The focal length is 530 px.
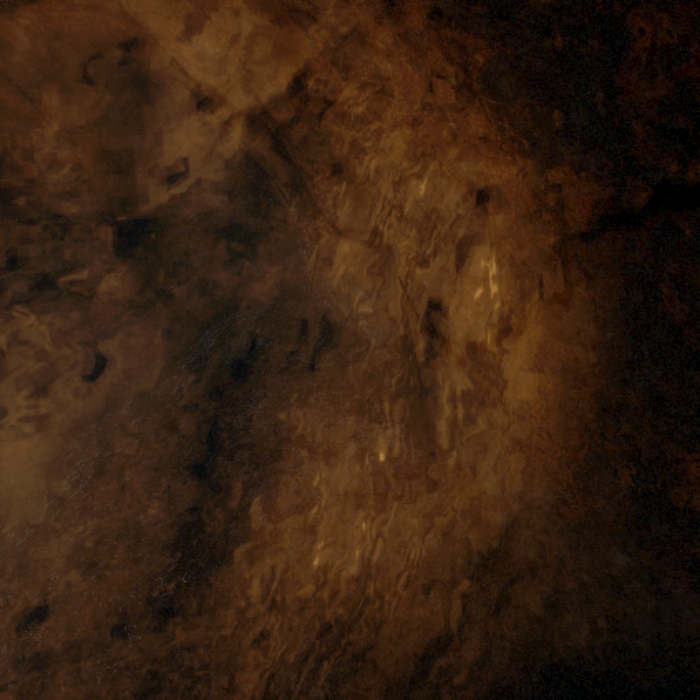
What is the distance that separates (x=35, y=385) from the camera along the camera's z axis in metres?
5.61

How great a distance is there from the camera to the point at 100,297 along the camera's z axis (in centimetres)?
569

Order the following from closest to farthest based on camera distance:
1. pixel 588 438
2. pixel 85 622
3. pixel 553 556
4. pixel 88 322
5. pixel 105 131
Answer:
1. pixel 588 438
2. pixel 553 556
3. pixel 85 622
4. pixel 105 131
5. pixel 88 322

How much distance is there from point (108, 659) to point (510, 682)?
8.07 feet

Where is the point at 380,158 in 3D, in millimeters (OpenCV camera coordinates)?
(226, -1317, 3655)

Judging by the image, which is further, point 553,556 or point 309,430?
point 309,430

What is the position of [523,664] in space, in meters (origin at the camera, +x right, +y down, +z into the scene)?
(0.83, 1.50, 2.45)

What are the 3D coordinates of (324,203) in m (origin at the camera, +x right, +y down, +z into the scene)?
(-0.19, -1.21, 4.42)

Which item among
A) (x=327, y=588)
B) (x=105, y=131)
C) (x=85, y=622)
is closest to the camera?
(x=327, y=588)

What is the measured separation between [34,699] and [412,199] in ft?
12.8

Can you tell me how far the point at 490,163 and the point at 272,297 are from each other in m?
3.92

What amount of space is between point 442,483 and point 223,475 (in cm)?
181

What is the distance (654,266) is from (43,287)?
206 inches

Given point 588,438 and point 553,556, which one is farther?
point 553,556

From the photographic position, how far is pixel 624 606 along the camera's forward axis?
7.29ft

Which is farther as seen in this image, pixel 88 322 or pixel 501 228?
pixel 88 322

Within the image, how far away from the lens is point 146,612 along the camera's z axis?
357 cm

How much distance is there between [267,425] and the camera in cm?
461

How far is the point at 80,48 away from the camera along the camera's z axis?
457 centimetres

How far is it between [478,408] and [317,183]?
2205mm

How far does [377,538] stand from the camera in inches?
134

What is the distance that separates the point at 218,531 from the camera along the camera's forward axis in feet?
12.9

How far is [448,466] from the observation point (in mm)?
3607
